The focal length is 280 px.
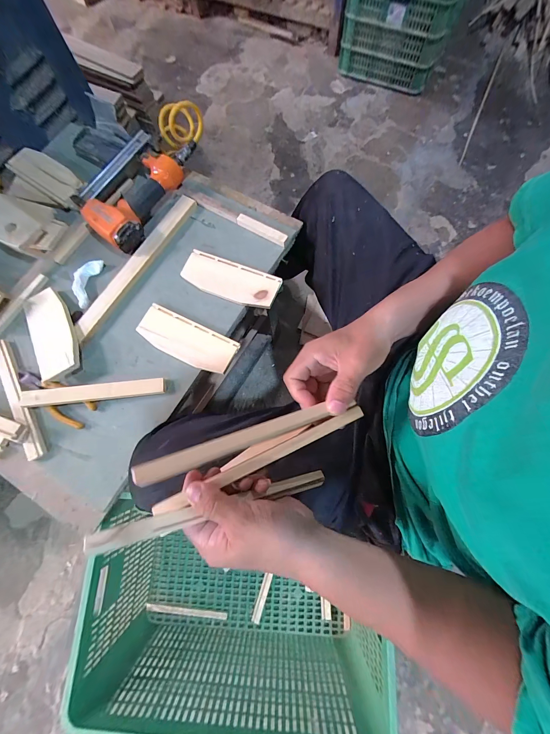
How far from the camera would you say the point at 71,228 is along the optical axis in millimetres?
566

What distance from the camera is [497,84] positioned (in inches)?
47.90

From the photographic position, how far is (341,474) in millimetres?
362

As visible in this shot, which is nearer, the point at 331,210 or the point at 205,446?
the point at 205,446

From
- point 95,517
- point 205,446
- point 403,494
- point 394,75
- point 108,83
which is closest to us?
point 205,446

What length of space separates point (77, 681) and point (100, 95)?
177.1 centimetres

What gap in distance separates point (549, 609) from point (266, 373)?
83.7 cm

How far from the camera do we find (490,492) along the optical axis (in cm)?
18.7

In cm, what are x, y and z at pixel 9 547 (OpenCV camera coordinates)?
(-81.2, 55.3, 85.6)

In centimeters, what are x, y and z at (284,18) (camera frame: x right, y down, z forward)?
(4.5, -156.8, 125.9)

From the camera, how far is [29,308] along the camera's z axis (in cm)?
51.7

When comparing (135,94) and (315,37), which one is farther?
(315,37)

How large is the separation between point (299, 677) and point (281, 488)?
66.4cm

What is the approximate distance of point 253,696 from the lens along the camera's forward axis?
580 mm

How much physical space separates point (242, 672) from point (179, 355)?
2.403ft

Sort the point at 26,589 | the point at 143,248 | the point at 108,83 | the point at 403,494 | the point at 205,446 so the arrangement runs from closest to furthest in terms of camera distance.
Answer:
the point at 205,446, the point at 403,494, the point at 143,248, the point at 26,589, the point at 108,83

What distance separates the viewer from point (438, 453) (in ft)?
0.807

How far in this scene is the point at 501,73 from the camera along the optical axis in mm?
1218

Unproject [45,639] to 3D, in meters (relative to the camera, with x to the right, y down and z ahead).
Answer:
(-0.659, 0.783, 0.803)

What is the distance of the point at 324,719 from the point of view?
54.2cm

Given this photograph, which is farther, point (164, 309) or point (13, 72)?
point (13, 72)

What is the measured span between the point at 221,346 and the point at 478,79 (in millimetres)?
1718

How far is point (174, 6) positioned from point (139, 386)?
240.0cm
